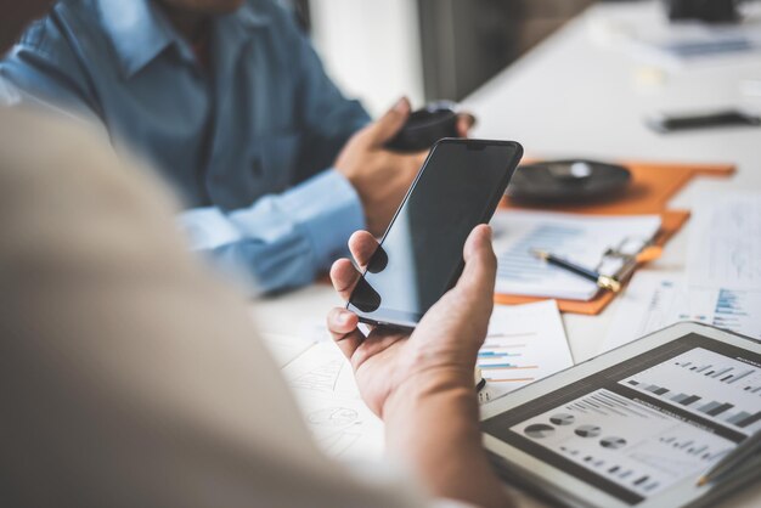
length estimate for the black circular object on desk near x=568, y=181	0.15m.
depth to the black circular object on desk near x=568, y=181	1.45m.
